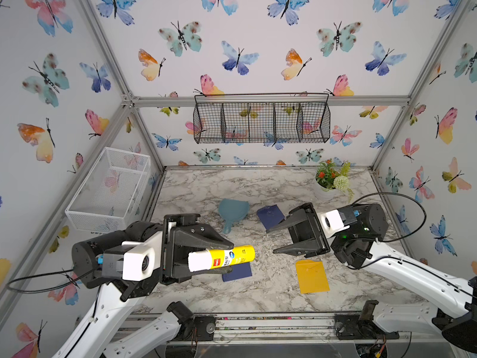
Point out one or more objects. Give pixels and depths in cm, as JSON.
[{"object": "yellow envelope", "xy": [312, 278], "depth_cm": 86.6}, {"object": "artificial flowers in white pot", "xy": [329, 176], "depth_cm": 99.1}, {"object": "aluminium base rail", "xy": [246, 328], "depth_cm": 76.5}]
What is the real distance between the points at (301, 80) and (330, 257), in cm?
73.3
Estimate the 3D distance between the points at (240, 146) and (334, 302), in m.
0.818
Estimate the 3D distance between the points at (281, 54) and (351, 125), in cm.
47.4
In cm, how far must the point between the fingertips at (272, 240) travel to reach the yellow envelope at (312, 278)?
55.9
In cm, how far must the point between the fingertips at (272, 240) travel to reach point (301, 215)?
7.3
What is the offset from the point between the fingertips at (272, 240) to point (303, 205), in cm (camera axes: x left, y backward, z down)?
-6.5, -4.5, -6.1
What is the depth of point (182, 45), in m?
0.815
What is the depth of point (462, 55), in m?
0.730
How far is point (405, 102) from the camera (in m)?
0.953
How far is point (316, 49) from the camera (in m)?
0.826
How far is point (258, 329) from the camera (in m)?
0.760
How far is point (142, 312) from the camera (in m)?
0.791
